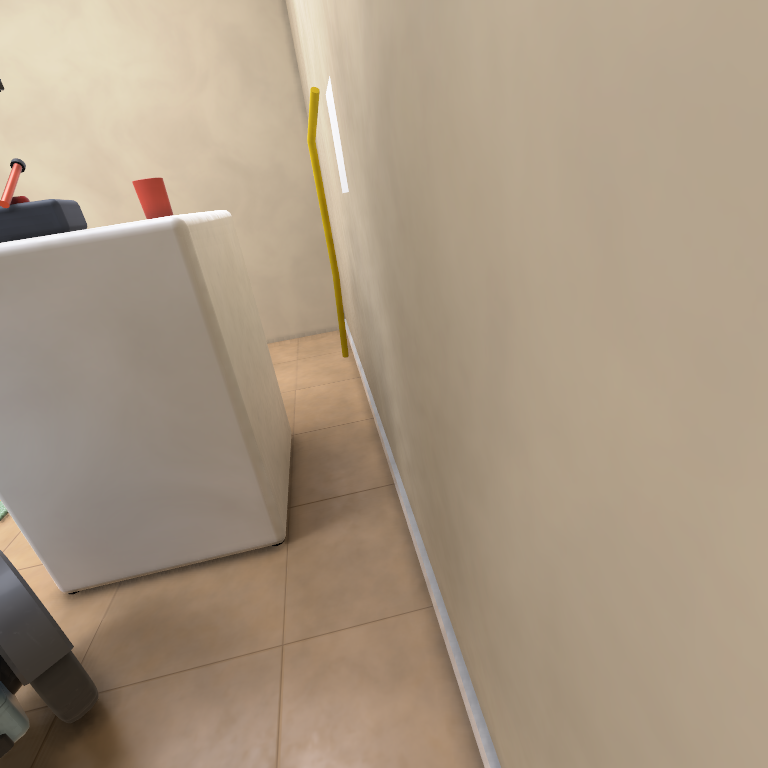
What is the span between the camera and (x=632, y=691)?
8.54 inches

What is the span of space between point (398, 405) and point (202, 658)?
68.5 cm

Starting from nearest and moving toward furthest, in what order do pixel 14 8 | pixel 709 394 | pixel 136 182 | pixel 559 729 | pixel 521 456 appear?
pixel 709 394
pixel 521 456
pixel 559 729
pixel 136 182
pixel 14 8

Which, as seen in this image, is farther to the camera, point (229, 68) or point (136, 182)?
point (229, 68)

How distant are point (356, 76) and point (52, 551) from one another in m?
1.25

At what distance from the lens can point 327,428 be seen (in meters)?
1.74

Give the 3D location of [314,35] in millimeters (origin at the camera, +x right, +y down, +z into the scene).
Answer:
(-184, -922, 1125)

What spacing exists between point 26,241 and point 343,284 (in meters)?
1.58

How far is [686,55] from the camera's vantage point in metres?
0.12

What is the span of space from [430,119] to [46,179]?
9.586 ft

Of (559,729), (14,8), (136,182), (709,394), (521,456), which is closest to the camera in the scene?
(709,394)

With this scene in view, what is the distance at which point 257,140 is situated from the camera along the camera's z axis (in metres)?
2.45

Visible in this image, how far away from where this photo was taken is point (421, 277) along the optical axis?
48.7 cm

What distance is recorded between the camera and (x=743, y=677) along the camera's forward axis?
14.4 cm

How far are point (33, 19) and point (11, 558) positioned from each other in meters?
2.54

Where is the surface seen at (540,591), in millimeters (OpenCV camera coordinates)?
(117, 154, 317)

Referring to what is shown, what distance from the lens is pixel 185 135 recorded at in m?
2.39

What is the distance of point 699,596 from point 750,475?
0.06m

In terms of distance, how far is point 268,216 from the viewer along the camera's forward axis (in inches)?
103.08

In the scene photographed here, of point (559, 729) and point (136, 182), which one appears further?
point (136, 182)

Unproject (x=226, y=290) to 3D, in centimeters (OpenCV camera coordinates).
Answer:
(-39.6, -23.5, 107.0)

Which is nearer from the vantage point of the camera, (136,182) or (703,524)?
(703,524)

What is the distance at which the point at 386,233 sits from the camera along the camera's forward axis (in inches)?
25.82
